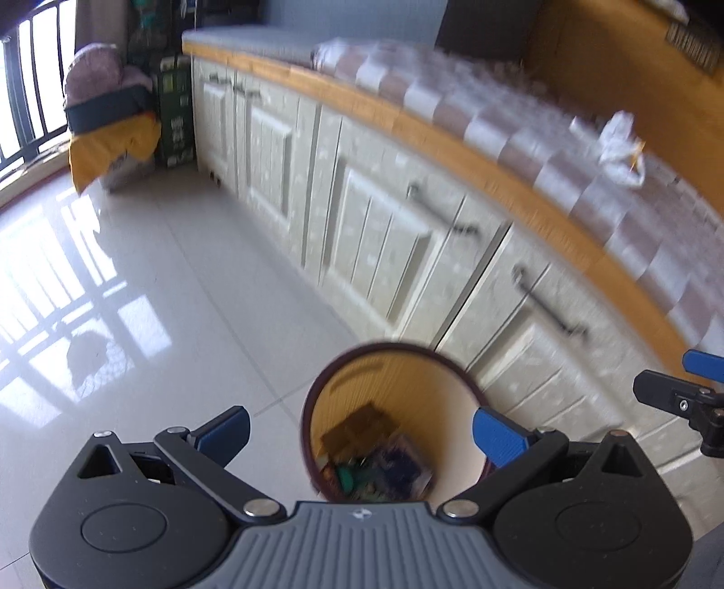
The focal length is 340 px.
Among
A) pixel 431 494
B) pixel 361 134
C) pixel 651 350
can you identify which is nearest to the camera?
pixel 651 350

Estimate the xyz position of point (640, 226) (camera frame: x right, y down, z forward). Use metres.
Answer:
(0.243, -0.091, 0.209)

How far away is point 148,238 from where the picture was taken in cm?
83.0

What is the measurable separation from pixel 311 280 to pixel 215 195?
1.747ft

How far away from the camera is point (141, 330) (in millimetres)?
669

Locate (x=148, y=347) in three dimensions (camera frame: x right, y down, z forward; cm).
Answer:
(-47.8, 3.8, 64.9)

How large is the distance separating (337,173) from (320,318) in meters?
0.353

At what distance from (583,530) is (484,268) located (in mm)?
371

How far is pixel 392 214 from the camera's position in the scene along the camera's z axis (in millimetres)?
457

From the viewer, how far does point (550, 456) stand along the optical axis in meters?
0.076

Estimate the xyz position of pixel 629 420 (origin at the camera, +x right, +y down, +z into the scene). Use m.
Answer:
(0.317, 0.106, 0.296)

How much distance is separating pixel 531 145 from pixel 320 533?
0.322 meters

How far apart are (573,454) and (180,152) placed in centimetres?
138.2

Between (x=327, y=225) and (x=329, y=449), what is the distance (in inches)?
15.49

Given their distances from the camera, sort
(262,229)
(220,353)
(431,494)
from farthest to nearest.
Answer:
(262,229) → (220,353) → (431,494)

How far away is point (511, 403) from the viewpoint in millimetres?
447

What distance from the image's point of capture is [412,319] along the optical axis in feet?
1.777

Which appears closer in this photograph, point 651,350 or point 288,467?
point 651,350

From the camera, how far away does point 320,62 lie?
34.3 centimetres

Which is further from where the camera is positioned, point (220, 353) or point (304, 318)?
point (304, 318)

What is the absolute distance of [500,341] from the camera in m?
0.417

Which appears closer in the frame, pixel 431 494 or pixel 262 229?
pixel 431 494

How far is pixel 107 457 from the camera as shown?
0.073 m
